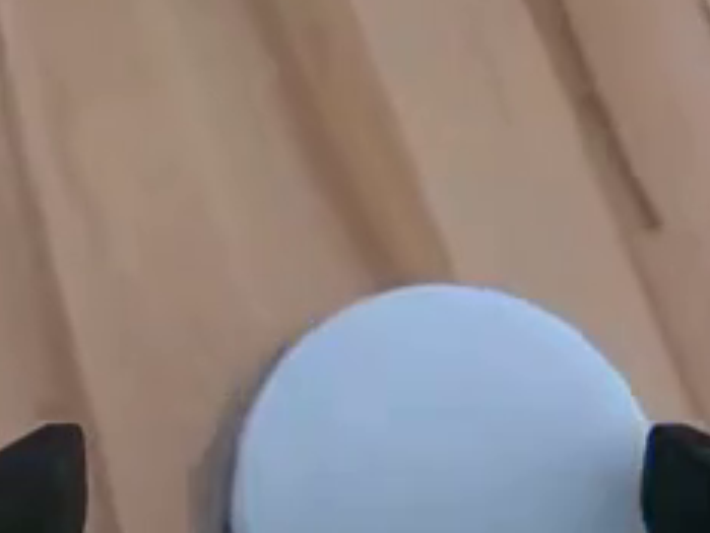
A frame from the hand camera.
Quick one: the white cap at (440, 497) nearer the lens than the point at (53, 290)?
Yes
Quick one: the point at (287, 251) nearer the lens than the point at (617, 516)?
No
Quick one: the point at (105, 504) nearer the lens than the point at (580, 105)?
Yes
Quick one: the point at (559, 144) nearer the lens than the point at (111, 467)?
No
